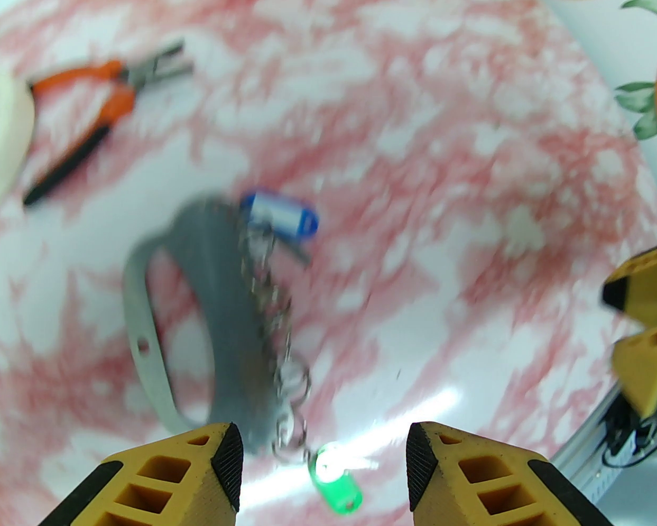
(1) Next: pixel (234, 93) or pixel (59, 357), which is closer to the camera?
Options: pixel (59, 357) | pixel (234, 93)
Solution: pixel (59, 357)
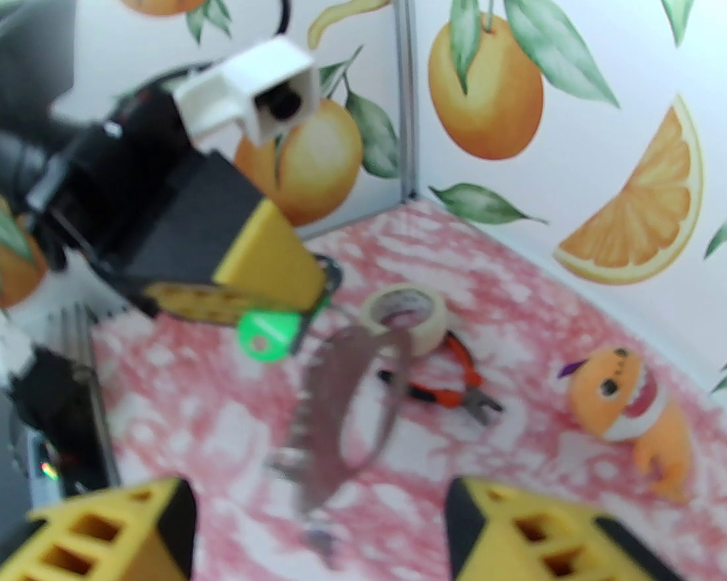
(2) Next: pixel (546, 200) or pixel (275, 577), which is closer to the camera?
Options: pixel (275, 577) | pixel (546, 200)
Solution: pixel (275, 577)
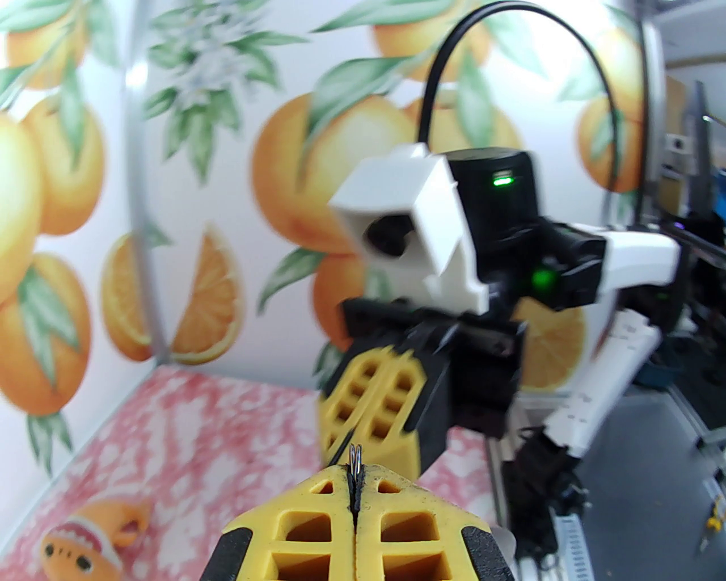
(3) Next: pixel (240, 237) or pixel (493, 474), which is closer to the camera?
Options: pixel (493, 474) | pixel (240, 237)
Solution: pixel (493, 474)
